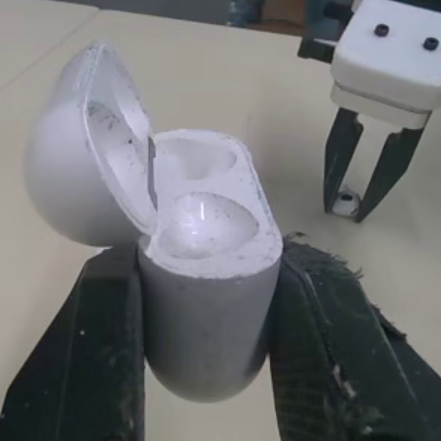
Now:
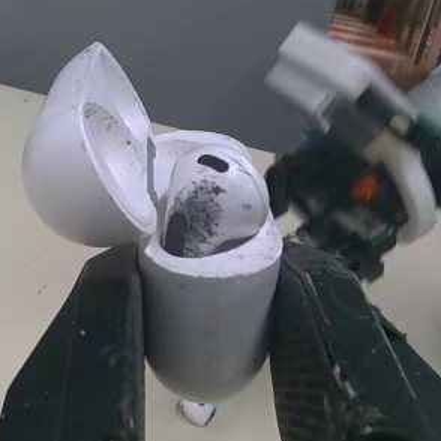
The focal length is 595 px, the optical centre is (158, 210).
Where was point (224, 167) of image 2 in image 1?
moved
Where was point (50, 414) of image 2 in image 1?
on the gripper
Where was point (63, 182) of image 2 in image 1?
moved
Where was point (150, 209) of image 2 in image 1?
moved
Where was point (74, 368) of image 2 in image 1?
on the gripper
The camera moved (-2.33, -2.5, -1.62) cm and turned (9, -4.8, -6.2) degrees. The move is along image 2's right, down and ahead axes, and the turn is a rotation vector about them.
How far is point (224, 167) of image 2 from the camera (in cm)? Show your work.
Same point in image 1: it moved, so can't triangulate
Depth ≈ 8.5 cm
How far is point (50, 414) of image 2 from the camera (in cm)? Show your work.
Same point in image 1: it moves with the camera, so can't triangulate
Depth ≈ 6.2 cm
